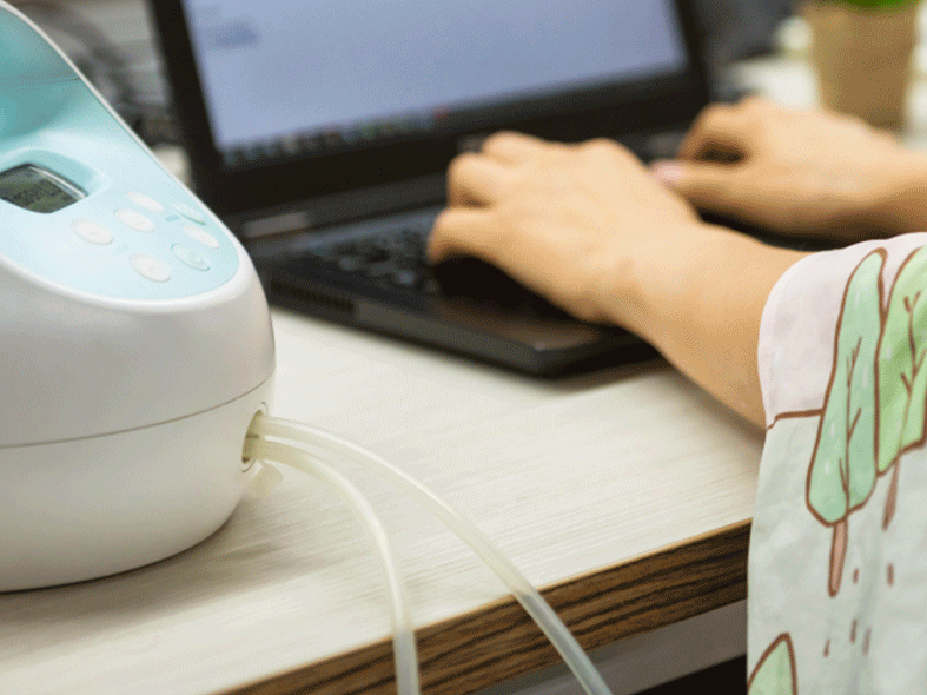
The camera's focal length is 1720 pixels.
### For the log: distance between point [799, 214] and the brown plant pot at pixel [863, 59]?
Roughly 25.6cm.

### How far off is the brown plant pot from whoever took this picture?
Roughly 100.4cm.

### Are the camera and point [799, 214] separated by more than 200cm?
No.

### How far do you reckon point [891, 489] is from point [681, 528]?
Roughly 7.7cm.

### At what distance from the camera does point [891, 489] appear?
Roughly 49.7cm.

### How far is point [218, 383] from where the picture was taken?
Roughly 52.9cm.

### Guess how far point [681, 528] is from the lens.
Roughly 54.5cm.

